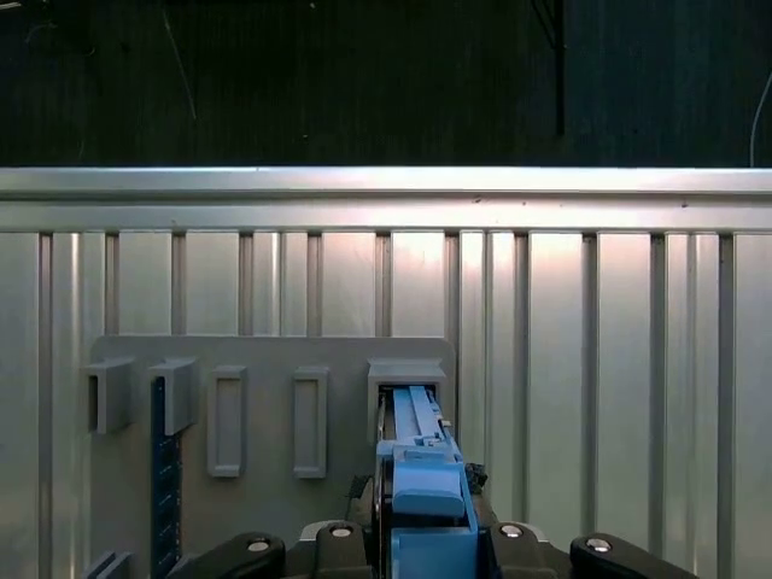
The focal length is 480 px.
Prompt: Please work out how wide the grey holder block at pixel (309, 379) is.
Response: Around 1.8 cm across.

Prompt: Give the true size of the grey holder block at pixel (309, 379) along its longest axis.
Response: Probably 6.0 cm.

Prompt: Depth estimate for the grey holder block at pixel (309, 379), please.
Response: Estimated at 25.8 cm.

